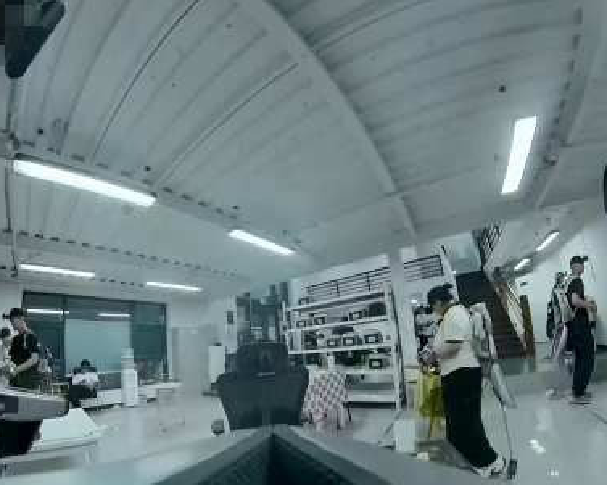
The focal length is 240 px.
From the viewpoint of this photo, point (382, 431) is 227.2 cm away.
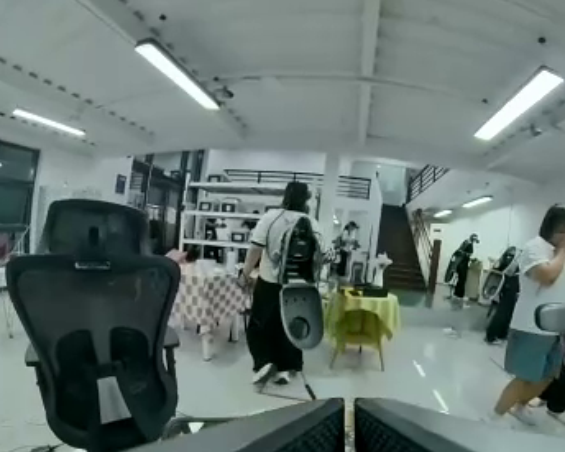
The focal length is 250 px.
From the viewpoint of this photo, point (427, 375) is 177.2 cm away.
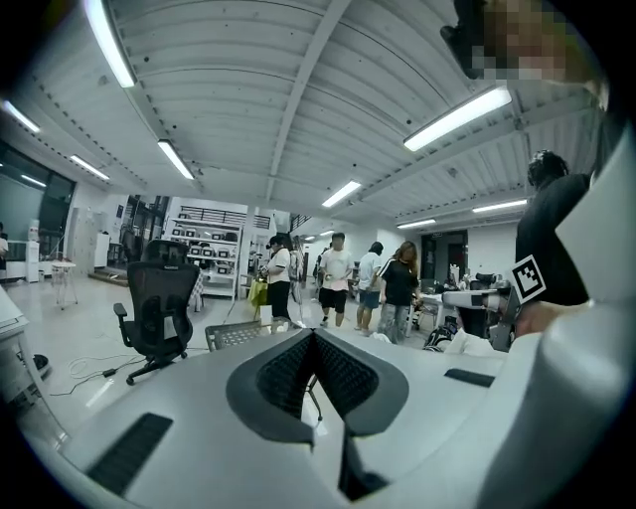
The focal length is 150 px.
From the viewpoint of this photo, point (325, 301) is 246.1 cm away.
